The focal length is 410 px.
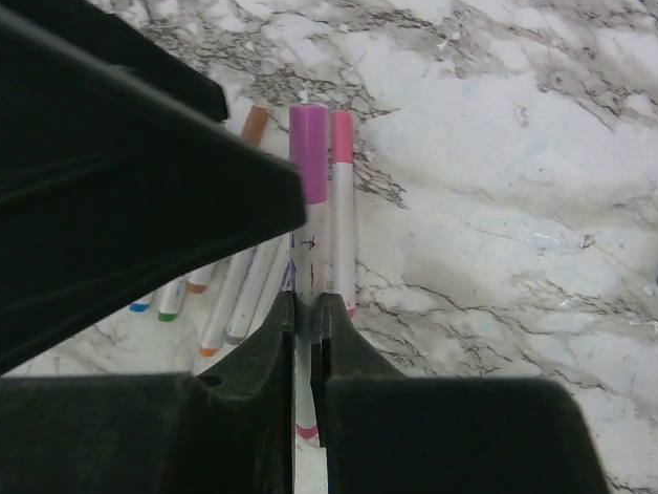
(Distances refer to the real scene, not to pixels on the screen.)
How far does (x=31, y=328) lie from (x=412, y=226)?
0.202 m

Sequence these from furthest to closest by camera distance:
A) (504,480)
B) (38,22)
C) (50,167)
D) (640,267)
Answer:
(640,267) > (38,22) > (50,167) > (504,480)

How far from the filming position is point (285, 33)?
256 millimetres

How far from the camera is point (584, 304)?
8.99 inches

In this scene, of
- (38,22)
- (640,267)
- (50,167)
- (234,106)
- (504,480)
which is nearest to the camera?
(504,480)

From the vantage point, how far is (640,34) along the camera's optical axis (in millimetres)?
221

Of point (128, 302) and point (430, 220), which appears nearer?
point (128, 302)

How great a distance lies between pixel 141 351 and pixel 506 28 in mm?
303

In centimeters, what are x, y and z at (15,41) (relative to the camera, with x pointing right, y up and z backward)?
(-3.9, 2.6, -5.1)

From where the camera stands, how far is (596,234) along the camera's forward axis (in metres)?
0.226

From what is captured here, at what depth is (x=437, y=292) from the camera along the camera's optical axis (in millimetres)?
242

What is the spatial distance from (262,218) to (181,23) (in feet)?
0.806

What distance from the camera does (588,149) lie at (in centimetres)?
22.6

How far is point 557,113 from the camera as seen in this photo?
22.9 cm

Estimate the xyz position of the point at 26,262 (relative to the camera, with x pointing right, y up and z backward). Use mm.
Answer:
(-51, -3, -68)

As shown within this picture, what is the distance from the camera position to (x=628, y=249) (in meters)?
0.224

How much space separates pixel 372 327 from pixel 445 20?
7.30 inches

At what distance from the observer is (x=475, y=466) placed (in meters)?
0.030

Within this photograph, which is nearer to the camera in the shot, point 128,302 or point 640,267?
point 128,302

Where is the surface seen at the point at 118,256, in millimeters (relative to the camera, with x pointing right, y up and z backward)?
(-38, -2, -75)

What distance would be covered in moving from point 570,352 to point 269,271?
179 mm

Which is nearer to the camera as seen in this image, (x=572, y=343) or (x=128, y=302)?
(x=128, y=302)

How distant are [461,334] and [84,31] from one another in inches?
8.81
